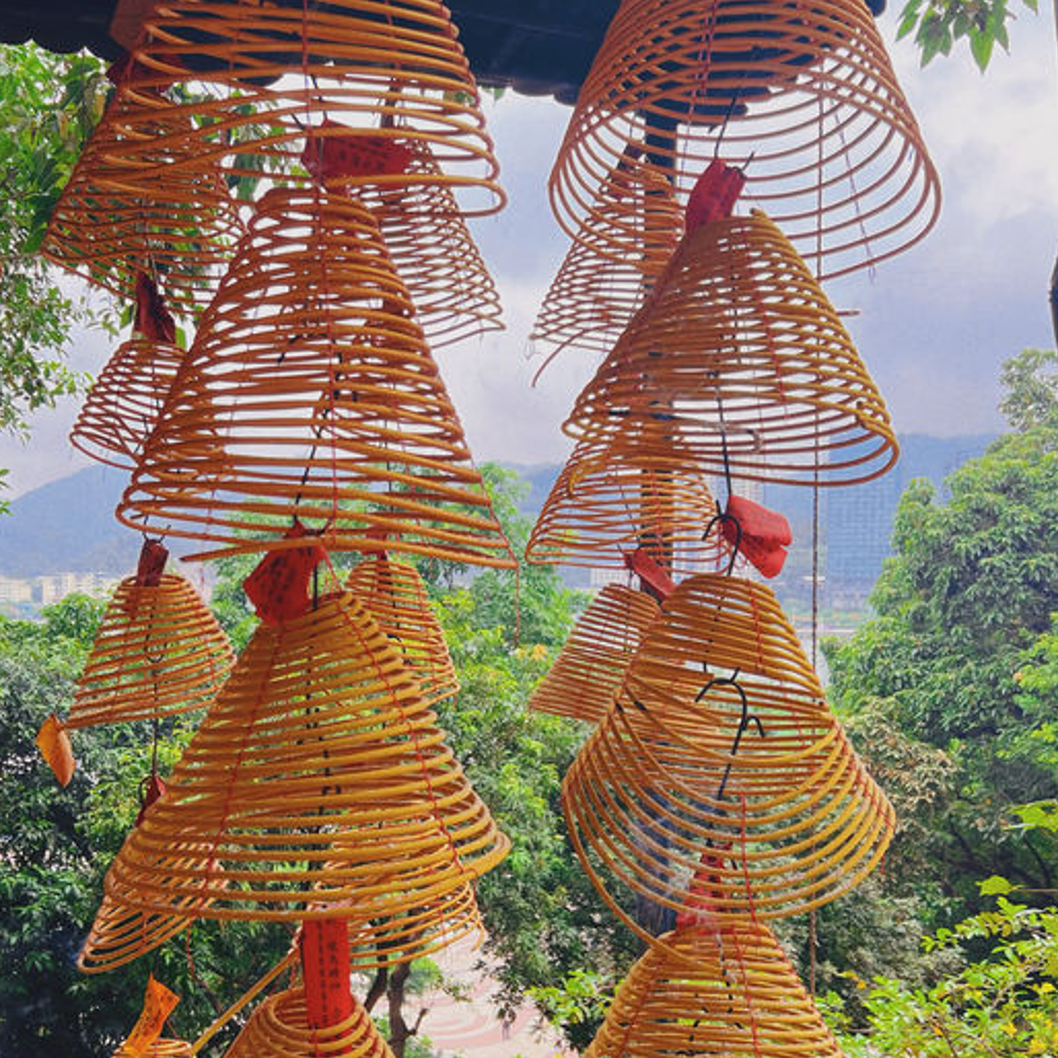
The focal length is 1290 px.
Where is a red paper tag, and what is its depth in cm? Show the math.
Pixel: (326, 970)
Edge pixels: (324, 919), (330, 1026)
Span in pixels = √((330 − 324)² + (1026 − 919)²) = 107 px
Real span ≈ 11.9 cm
Distance = focal length × real span / span in pixels = 1290 × 11.9 / 107 = 143.5 cm
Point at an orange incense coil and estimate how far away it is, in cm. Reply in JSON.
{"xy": [752, 68], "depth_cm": 145.4}
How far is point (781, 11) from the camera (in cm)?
147.0
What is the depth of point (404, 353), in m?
1.303
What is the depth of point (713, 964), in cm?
149.5
